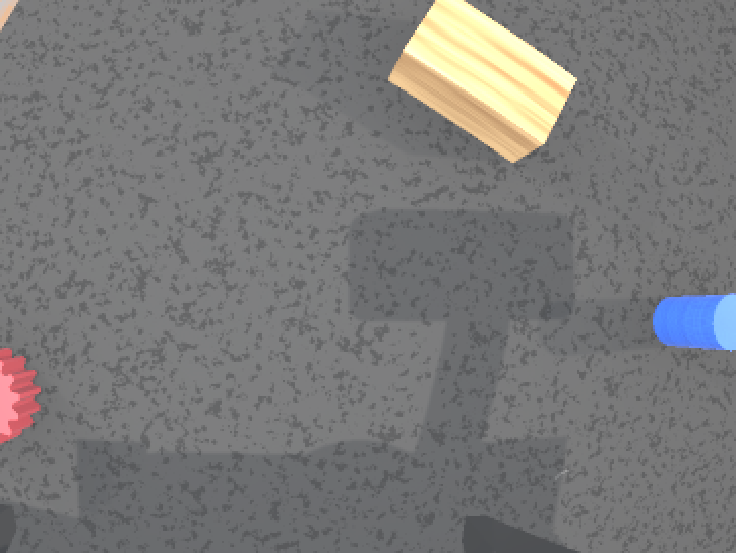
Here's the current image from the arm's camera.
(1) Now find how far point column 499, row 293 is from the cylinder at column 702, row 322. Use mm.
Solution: 79 millimeters
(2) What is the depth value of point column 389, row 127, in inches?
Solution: 9.0 inches
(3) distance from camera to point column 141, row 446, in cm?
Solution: 20.8 centimeters
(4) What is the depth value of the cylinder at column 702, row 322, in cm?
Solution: 21.0 centimeters
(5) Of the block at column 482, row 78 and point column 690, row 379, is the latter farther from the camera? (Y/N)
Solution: Y
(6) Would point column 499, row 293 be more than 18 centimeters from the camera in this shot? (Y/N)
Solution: Y
